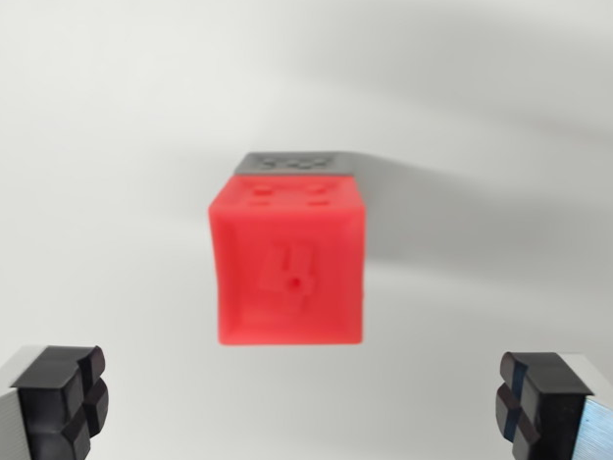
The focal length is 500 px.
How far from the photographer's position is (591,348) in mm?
299

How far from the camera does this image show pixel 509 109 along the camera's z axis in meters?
0.260

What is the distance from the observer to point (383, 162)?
0.880ft

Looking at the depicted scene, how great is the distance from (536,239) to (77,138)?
0.841 feet

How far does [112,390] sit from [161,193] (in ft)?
0.429

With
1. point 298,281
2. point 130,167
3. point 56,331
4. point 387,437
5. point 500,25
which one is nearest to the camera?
point 298,281

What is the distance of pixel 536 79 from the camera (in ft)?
0.839

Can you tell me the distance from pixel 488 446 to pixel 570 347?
0.272 feet

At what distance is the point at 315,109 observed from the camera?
0.855 feet

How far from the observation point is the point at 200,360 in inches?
11.94

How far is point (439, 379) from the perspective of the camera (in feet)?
1.004

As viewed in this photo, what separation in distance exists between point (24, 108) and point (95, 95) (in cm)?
3.8

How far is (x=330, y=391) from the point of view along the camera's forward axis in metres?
0.309

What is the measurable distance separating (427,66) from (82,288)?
0.744ft

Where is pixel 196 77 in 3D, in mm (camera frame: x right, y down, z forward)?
(-56, -78, 257)

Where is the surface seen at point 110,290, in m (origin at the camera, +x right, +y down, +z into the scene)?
(-0.114, 0.035, 0.290)

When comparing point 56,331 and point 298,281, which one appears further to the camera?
point 56,331

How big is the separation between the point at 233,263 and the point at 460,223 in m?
0.153

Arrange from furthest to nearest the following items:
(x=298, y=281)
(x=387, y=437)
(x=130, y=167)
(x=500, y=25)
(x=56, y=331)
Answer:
(x=387, y=437) → (x=56, y=331) → (x=130, y=167) → (x=500, y=25) → (x=298, y=281)

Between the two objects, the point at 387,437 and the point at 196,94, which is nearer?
the point at 196,94

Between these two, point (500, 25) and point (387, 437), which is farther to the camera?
point (387, 437)

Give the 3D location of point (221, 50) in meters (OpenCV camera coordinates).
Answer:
(-0.043, -0.091, 0.253)

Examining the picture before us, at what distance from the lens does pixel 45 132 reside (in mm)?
265
